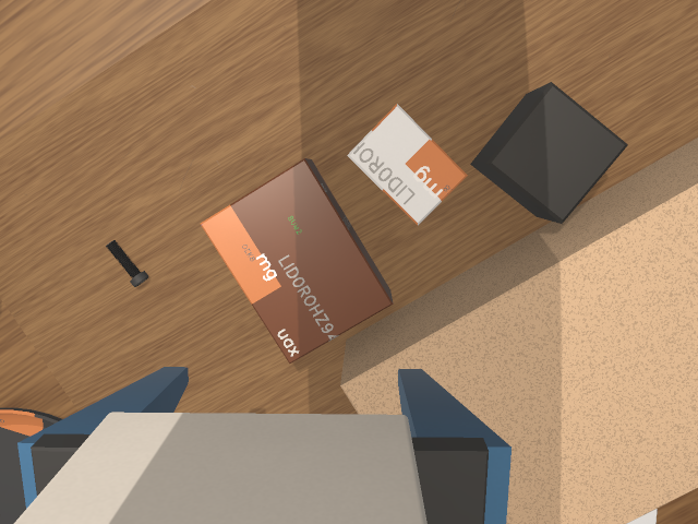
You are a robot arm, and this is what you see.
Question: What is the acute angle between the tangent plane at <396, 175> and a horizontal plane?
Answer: 0 deg

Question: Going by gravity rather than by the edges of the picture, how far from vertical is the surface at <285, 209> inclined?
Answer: 90 deg

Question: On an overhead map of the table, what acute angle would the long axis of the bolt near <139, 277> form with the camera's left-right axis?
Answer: 53 deg

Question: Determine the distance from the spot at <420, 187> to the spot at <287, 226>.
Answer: 3 inches

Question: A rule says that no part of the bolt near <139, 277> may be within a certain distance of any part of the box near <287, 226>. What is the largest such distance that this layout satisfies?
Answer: 2 inches

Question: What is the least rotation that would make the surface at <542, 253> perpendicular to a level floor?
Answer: 0 deg

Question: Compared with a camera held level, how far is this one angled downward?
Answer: 81 deg

